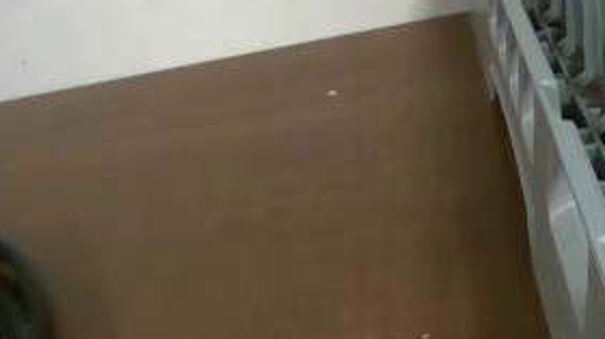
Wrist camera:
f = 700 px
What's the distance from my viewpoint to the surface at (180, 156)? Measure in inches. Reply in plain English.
Seen from the camera, the surface at (180, 156) lies at a depth of 19.9 inches.

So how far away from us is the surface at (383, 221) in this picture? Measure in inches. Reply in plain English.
The estimated depth of the surface at (383, 221) from the camera is 15.4 inches.

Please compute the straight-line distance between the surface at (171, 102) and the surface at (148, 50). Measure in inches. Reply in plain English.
The distance from the surface at (171, 102) to the surface at (148, 50) is 3.1 inches.

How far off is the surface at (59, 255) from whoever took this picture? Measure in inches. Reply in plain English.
The depth of the surface at (59, 255) is 17.5 inches.

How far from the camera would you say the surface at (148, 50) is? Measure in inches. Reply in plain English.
The camera is separated from the surface at (148, 50) by 25.1 inches.

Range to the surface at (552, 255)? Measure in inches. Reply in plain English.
The camera is separated from the surface at (552, 255) by 11.0 inches.

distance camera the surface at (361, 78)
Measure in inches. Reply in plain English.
The camera sees the surface at (361, 78) at a depth of 21.2 inches.

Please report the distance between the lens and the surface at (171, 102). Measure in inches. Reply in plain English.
The camera sees the surface at (171, 102) at a depth of 23.1 inches.

